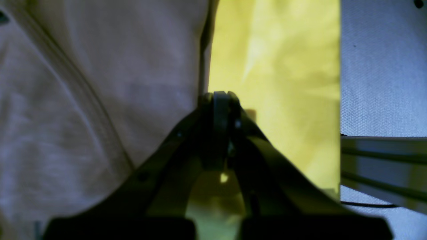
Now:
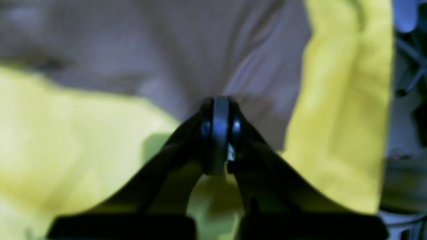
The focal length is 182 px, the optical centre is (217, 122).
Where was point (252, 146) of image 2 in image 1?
on the gripper
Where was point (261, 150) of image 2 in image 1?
on the gripper
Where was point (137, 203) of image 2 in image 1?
on the gripper
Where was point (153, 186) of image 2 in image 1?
on the gripper
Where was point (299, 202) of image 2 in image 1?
on the gripper
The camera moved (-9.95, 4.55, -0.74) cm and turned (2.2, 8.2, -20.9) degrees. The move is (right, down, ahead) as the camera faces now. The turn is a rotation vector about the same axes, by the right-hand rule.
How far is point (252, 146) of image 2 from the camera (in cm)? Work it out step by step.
Same point in image 1: it moves with the camera, so can't triangulate
Depth ≈ 7.7 cm
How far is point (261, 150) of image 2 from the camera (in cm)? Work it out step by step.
Same point in image 1: it moves with the camera, so can't triangulate
Depth ≈ 7.4 cm
